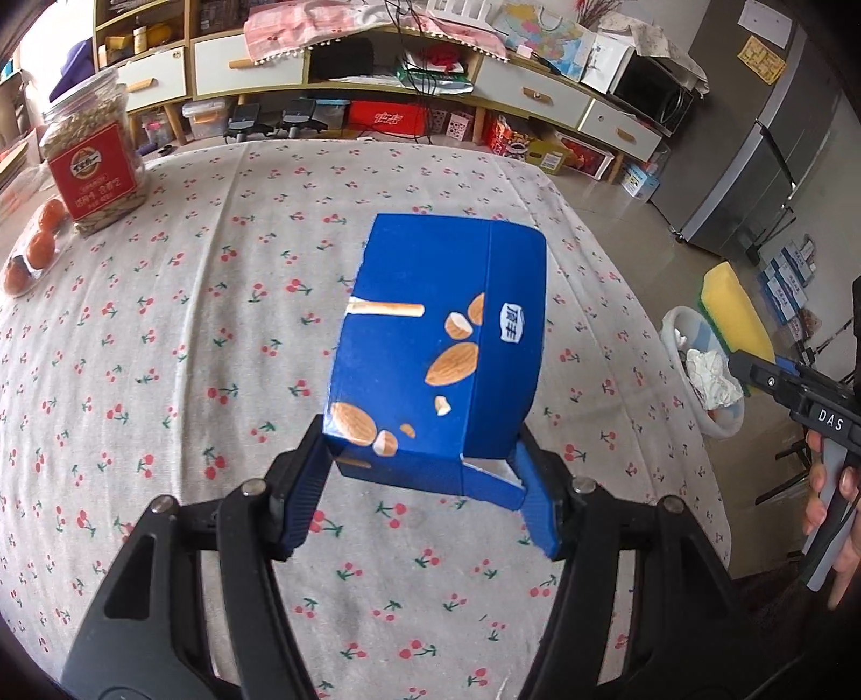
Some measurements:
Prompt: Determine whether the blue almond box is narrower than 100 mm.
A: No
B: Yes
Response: B

